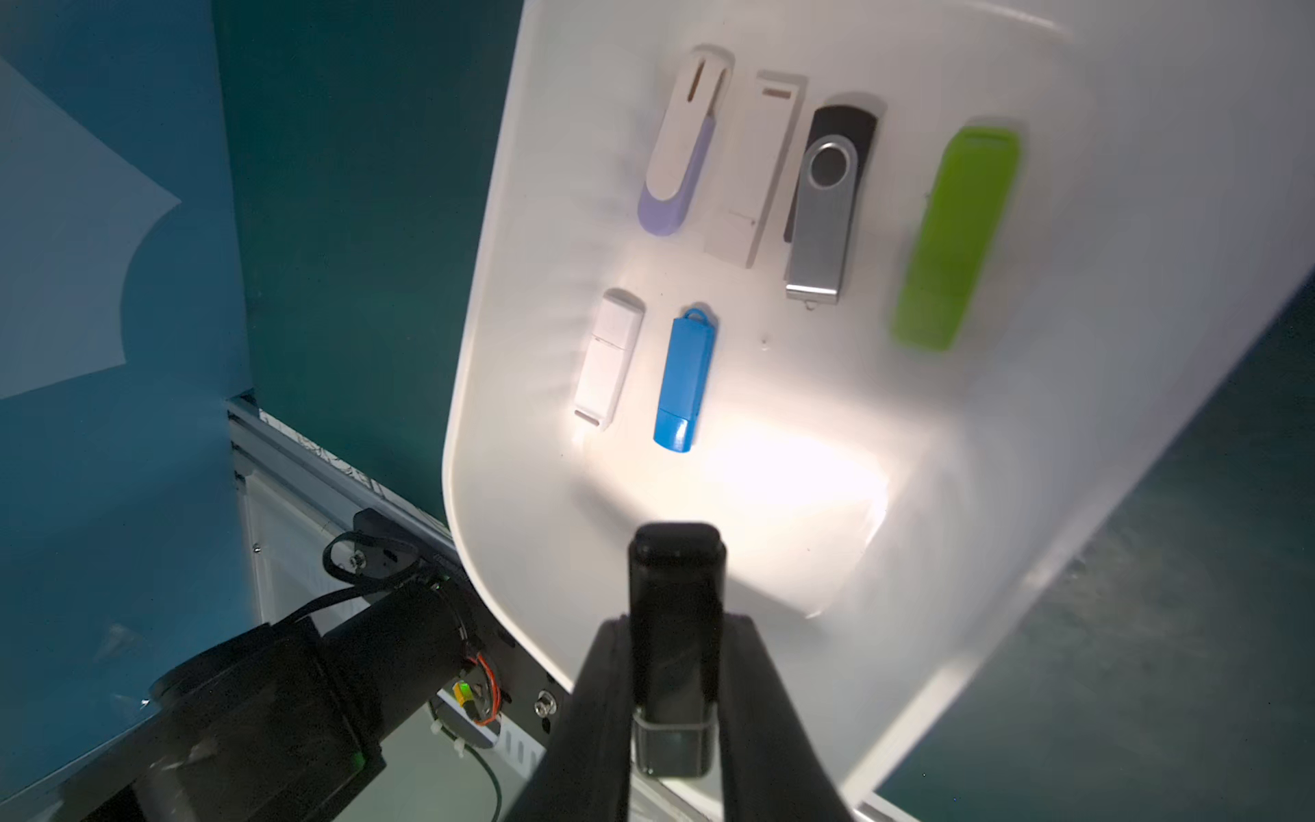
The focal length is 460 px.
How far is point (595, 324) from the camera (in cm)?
20.2
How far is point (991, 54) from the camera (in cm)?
12.8
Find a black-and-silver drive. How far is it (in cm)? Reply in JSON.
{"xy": [825, 205], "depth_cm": 14.8}
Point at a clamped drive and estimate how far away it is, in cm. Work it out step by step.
Pixel: (676, 569)
Endpoints: (677, 522), (677, 778)
Span in the image = 778 - 522 = 256 px
Real span: about 4.5 cm
Depth = focal length * real span / span in the image = 460 * 4.5 / 256 = 8.1 cm
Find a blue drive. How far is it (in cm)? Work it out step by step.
Pixel: (683, 383)
Endpoints: (671, 450), (699, 306)
Span in the image = sqrt((699 - 671)^2 + (450 - 306)^2) = 147 px
Real span: about 5.6 cm
Depth = focal length * real span / span in the image = 460 * 5.6 / 147 = 17.5 cm
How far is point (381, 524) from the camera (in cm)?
31.0
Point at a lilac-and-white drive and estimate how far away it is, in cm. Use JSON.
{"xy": [679, 150], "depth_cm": 16.8}
